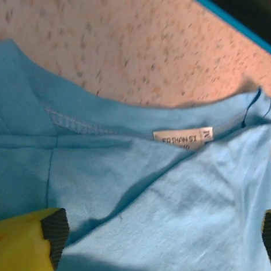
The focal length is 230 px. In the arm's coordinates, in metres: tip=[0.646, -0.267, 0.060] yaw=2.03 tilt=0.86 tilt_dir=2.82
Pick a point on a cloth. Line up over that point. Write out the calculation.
Cloth: at (177, 201)
Spot straight below the gripper: (118, 205)
Error right in the image ≈ 0.042 m
Error up in the image ≈ -0.003 m
Image right, in the arm's axes = (cos(yaw), sin(yaw)) = (cos(2.03), sin(2.03)) = (-0.443, 0.896)
Image up, in the arm's axes = (-sin(yaw), cos(yaw)) = (-0.896, -0.443)
Move = error right × image right + error up × image up = 0.042 × (-0.443, 0.896) + (-0.003) × (-0.896, -0.443) = (-0.016, 0.039) m
New position = tip + move = (0.646, -0.267) + (-0.016, 0.039) = (0.630, -0.228) m
Distance to move = √((-0.016)² + 0.039²) = 0.042 m
Lined up before moving (within 0.02 m)? 0.042 ≥ 0.02, so no
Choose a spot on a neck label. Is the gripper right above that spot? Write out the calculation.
Neck label: at (183, 139)
Spot straight below the gripper: (118, 205)
Error right in the image ≈ 0.047 m
Error up in the image ≈ 0.038 m
Image right, in the arm's axes = (cos(yaw), sin(yaw)) = (cos(2.03), sin(2.03)) = (-0.443, 0.896)
Image up, in the arm's axes = (-sin(yaw), cos(yaw)) = (-0.896, -0.443)
Move = error right × image right + error up × image up = 0.047 × (-0.443, 0.896) + 0.038 × (-0.896, -0.443) = (-0.055, 0.025) m
New position = tip + move = (0.646, -0.267) + (-0.055, 0.025) = (0.591, -0.242) m
Distance to move = √((-0.055)² + 0.025²) = 0.060 m
Lined up (within 0.02 m)? 0.060 ≥ 0.02, so no
